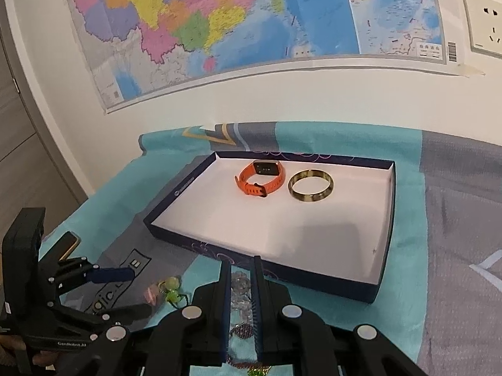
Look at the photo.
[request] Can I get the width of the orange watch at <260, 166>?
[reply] 70 mm
